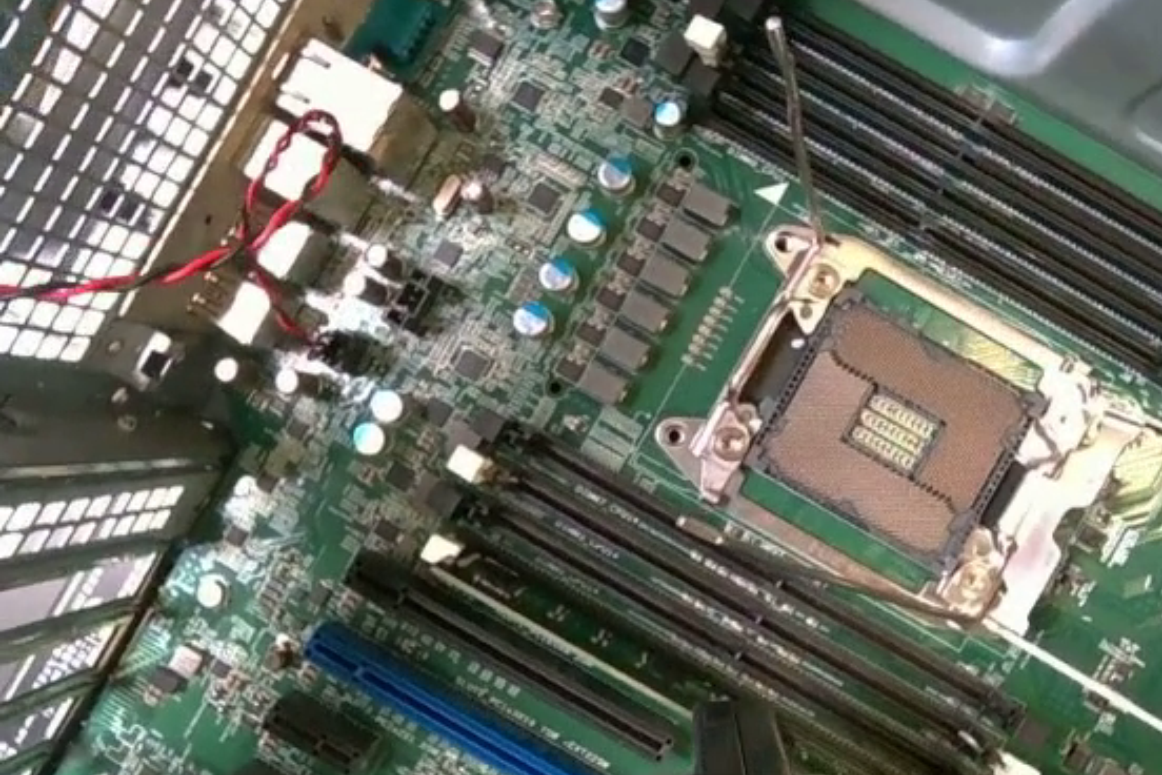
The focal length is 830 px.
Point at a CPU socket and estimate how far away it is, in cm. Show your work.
Pixel: (885, 422)
Edges: (821, 566), (972, 300)
Span in pixels = √((972 − 821)² + (566 − 300)²) = 306 px
Physical span ≈ 7.7 cm
Depth = focal length × physical span / span in pixels = 830 × 7.7 / 306 = 20.9 cm
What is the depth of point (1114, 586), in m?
0.210
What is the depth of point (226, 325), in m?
0.196
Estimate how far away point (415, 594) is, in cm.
20.1
